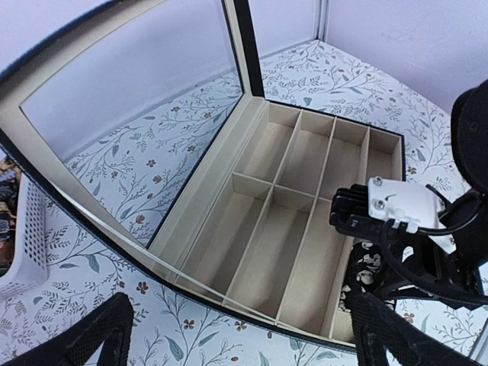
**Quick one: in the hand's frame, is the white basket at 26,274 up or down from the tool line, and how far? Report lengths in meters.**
It's 0.131 m down.

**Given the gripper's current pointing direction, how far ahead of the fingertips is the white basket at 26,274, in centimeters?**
Around 10.4 cm to go.

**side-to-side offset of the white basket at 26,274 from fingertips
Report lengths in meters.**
My estimate is 0.283 m left.

